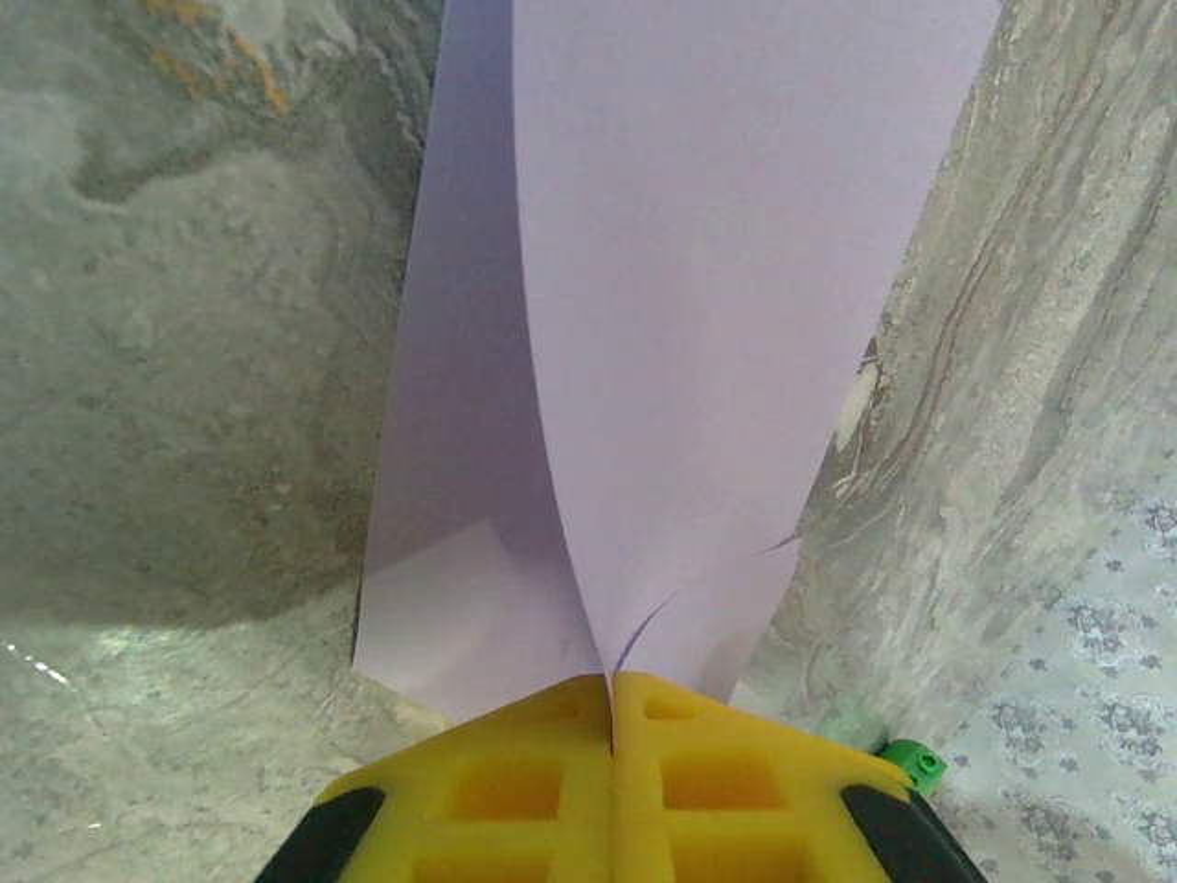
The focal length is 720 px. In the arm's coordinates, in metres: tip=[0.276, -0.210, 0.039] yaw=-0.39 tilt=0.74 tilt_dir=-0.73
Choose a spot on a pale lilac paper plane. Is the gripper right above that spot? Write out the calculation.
Pale lilac paper plane: at (672, 192)
Going straight down, the gripper lands at: (512, 613)
Offset right in the picture: about 0.028 m
Offset up in the picture: about 0.055 m
Picture right, in the arm's axes = (cos(yaw), sin(yaw)) = (cos(-0.39), sin(-0.39)) = (0.925, -0.380)
Picture up, in the arm's axes = (-sin(yaw), cos(yaw)) = (0.380, 0.925)
Move = offset right * picture right + offset up * picture up = 0.028 * (0.925, -0.380) + 0.055 * (0.380, 0.925) = (0.047, 0.040) m
Target = tip + move = (0.276, -0.210) + (0.047, 0.040) = (0.323, -0.170) m
Distance to move = sqrt(0.047^2 + 0.040^2) = 0.062 m
Lined up (within 0.02 m)? 0.062 >= 0.02, so no
